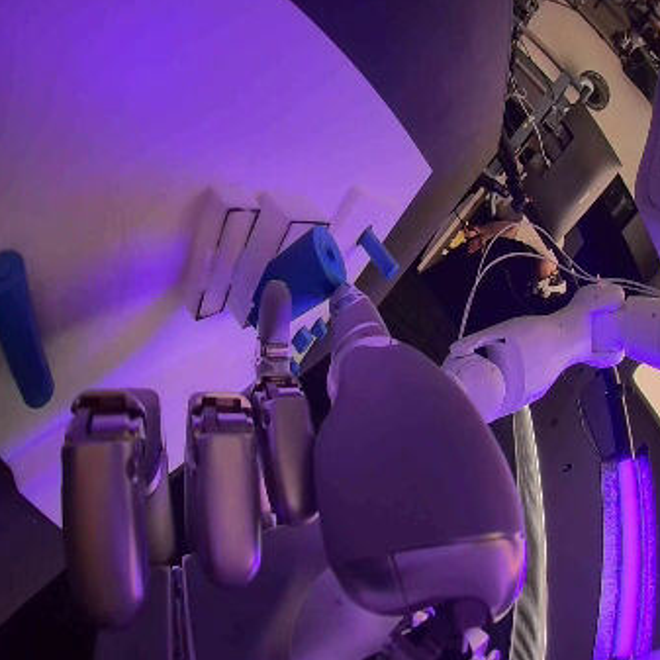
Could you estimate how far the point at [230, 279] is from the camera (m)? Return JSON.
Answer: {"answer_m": 0.126}
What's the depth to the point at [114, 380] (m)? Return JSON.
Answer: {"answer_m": 0.113}
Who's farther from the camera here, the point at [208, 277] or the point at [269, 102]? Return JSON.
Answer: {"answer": "point at [208, 277]"}
